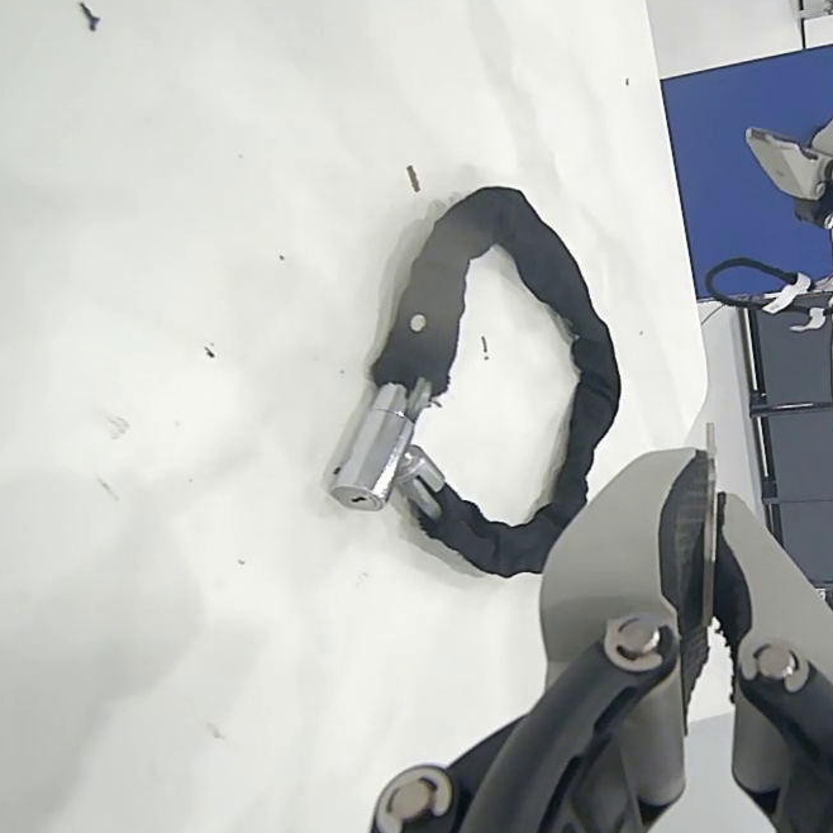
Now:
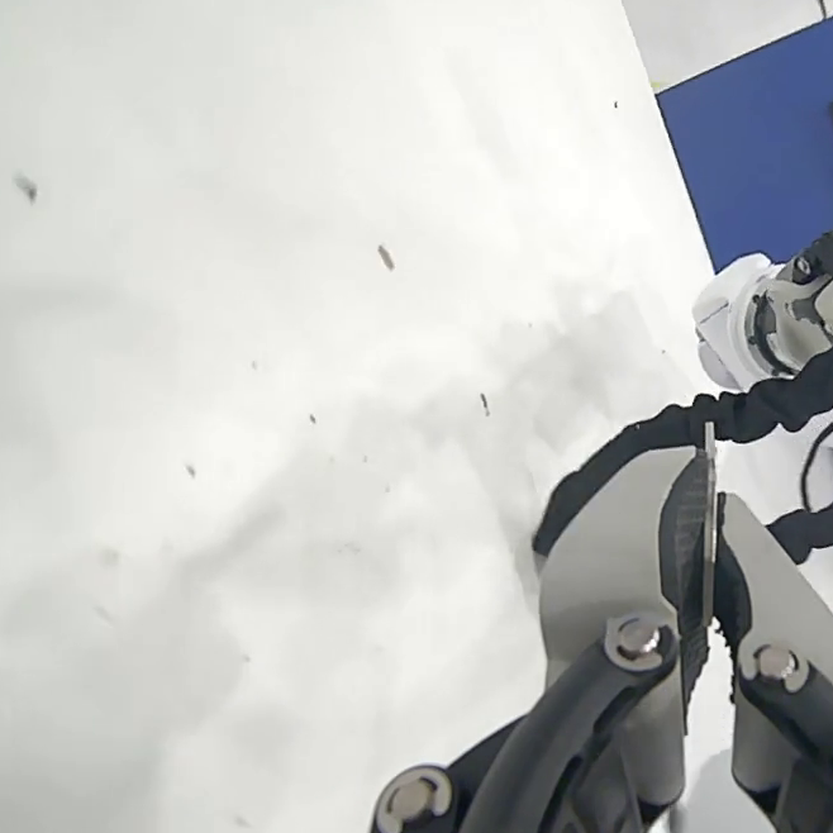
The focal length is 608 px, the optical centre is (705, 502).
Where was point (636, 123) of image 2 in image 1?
[641, 103]
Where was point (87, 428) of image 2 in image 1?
[103, 287]
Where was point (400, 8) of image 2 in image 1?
out of view
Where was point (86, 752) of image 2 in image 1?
[60, 639]
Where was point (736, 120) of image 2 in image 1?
[721, 125]
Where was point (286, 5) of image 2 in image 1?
out of view
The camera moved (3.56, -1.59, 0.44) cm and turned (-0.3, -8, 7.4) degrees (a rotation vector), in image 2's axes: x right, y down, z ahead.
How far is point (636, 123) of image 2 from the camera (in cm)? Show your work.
In image 1: (641, 103)
Lens distortion: too large to triangulate
Depth by eye ≈ 59.5 cm
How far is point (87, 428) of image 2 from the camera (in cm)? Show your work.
In image 1: (103, 287)
Lens distortion: too large to triangulate
Depth by eye ≈ 15.9 cm
